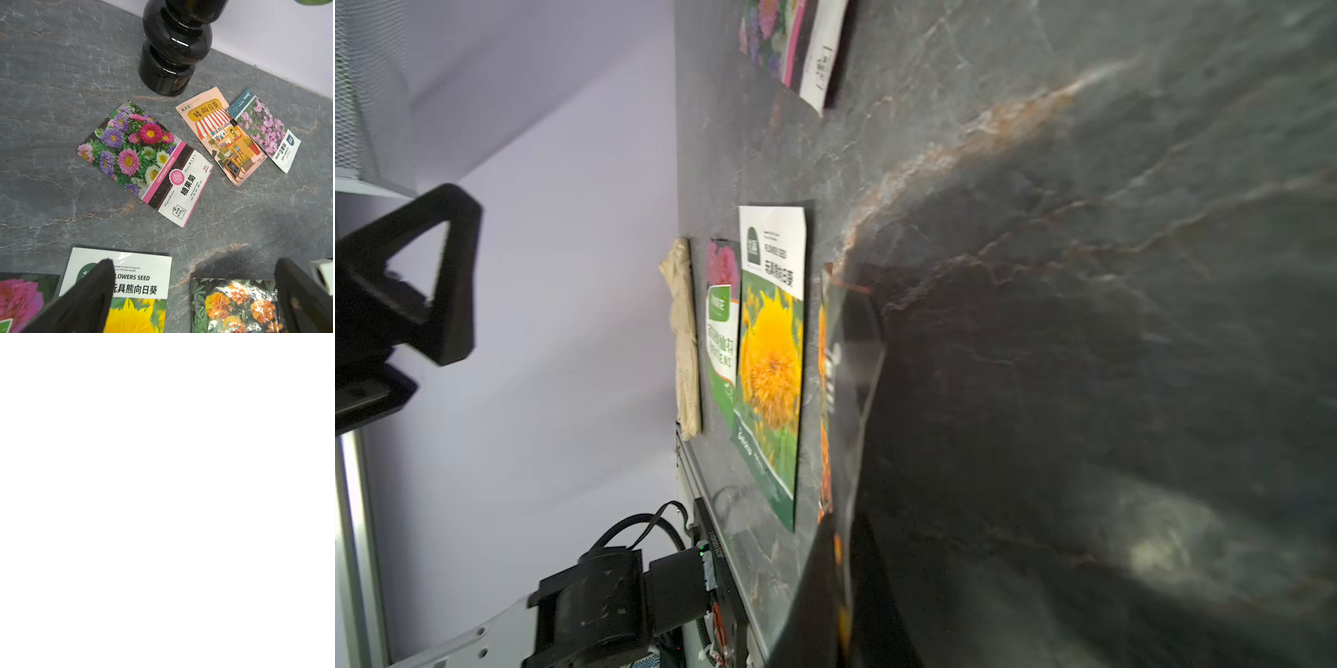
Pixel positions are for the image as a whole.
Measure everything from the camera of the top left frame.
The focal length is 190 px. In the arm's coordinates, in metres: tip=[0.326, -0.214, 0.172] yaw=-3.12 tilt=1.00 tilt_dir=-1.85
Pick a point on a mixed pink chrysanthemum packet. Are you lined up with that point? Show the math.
Mixed pink chrysanthemum packet: at (144, 161)
Where the gripper would land if lowered vertically: (137, 266)
Offset right in the picture ≈ -0.005 m, ignoring height (the point only appears right of the landing spot because of the viewpoint)
Offset up in the picture ≈ 0.129 m
Picture right, in the arm's axes = (cos(yaw), sin(yaw)) = (cos(-3.12), sin(-3.12)) = (-1.000, -0.022)
Picture up, in the arm's axes = (-sin(yaw), cos(yaw)) = (0.022, -1.000)
Move = offset right × picture right + offset up × picture up = -0.005 × (-1.000, -0.022) + 0.129 × (0.022, -1.000) = (0.008, -0.129) m
Target = tip + move = (0.326, -0.214) + (0.008, -0.129) = (0.334, -0.343) m
Distance to move = √(0.008² + (-0.129)²) = 0.129 m
Lined up (within 0.02 m)? 0.129 ≥ 0.02, so no
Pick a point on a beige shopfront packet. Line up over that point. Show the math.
Beige shopfront packet: at (222, 138)
Where the gripper would land if lowered vertically: (137, 266)
Offset right in the picture ≈ 0.129 m
Offset up in the picture ≈ 0.197 m
Picture right, in the arm's axes = (cos(yaw), sin(yaw)) = (cos(-3.12), sin(-3.12)) = (-1.000, -0.022)
Picture up, in the arm's axes = (-sin(yaw), cos(yaw)) = (0.022, -1.000)
Move = offset right × picture right + offset up × picture up = 0.129 × (-1.000, -0.022) + 0.197 × (0.022, -1.000) = (-0.125, -0.200) m
Target = tip + move = (0.326, -0.214) + (-0.125, -0.200) = (0.201, -0.414) m
Distance to move = √((-0.125)² + (-0.200)²) = 0.236 m
Lined up before moving (within 0.02 m)? 0.236 ≥ 0.02, so no
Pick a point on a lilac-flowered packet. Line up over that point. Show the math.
Lilac-flowered packet: at (265, 130)
Where the gripper would land if lowered vertically: (137, 266)
Offset right in the picture ≈ 0.238 m
Offset up in the picture ≈ 0.243 m
Picture right, in the arm's axes = (cos(yaw), sin(yaw)) = (cos(-3.12), sin(-3.12)) = (-1.000, -0.022)
Picture up, in the arm's axes = (-sin(yaw), cos(yaw)) = (0.022, -1.000)
Move = offset right × picture right + offset up × picture up = 0.238 × (-1.000, -0.022) + 0.243 × (0.022, -1.000) = (-0.233, -0.248) m
Target = tip + move = (0.326, -0.214) + (-0.233, -0.248) = (0.093, -0.462) m
Distance to move = √((-0.233)² + (-0.248)²) = 0.340 m
Lined up before moving (within 0.02 m)? 0.340 ≥ 0.02, so no
